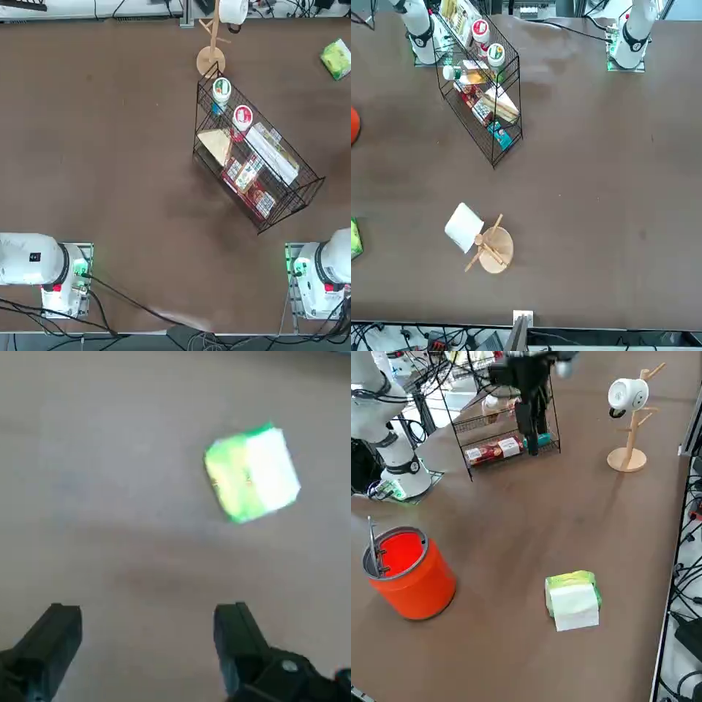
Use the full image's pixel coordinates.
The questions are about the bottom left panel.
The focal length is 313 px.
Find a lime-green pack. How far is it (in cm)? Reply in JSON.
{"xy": [253, 474], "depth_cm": 45.3}
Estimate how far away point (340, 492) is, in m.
0.537
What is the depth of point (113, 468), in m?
0.505
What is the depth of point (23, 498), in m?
0.497
